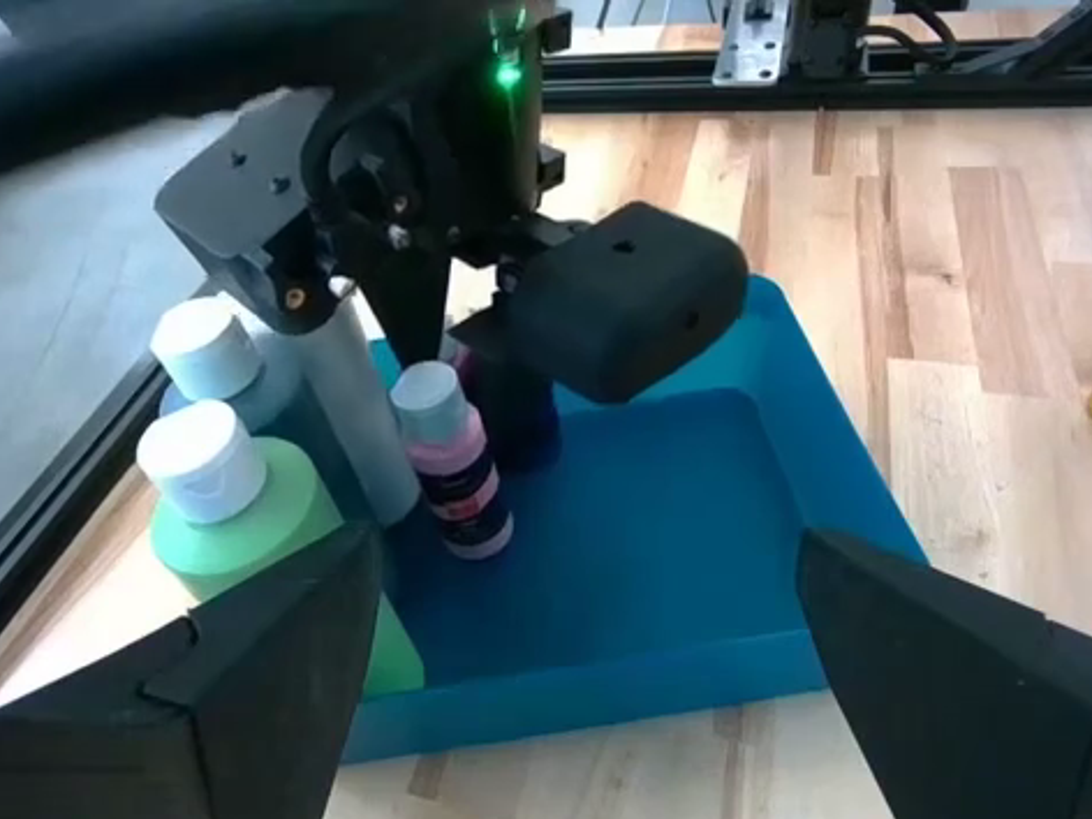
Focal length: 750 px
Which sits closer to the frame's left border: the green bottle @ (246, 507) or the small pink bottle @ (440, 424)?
the green bottle
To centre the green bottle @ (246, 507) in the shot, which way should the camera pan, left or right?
left
